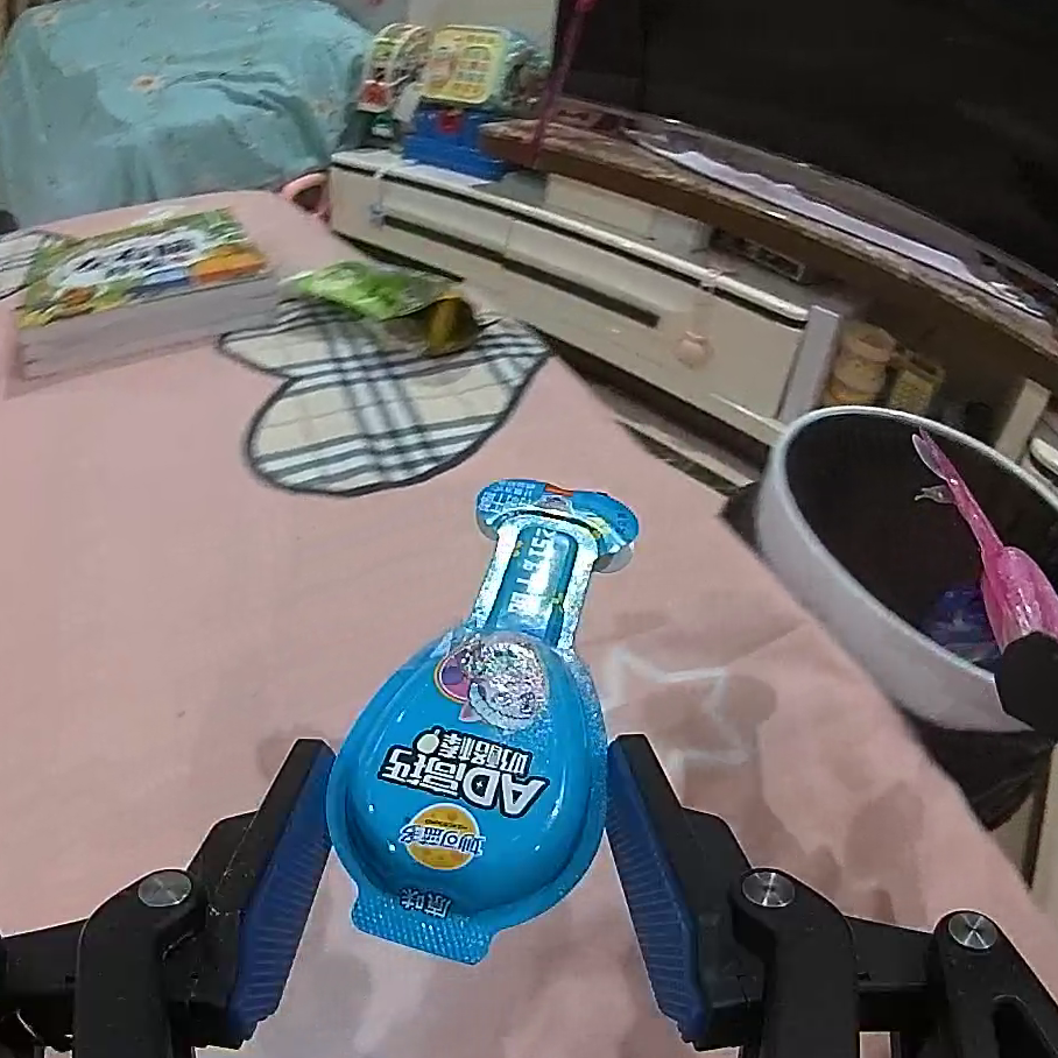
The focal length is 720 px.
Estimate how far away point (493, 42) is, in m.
1.221
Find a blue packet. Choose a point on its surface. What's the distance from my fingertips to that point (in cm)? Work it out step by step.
Where the fingertips would meet: pixel (463, 759), depth ~ 13.1 cm
Blue packet: pixel (470, 787), depth ~ 10.3 cm
Forward = object depth - fingertip depth = 10.3 - 13.1 = -2.8 cm
Right of the fingertips ~ 0.1 cm
Down from the fingertips ~ -0.3 cm
Distance = sqrt(forward**2 + right**2 + down**2) = sqrt((-2.8)**2 + 0.1**2 + (-0.3)**2) = 2.8 cm
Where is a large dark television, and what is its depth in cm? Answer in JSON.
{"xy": [890, 40], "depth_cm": 75.8}
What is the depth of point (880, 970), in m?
0.064
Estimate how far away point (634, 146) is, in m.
1.172
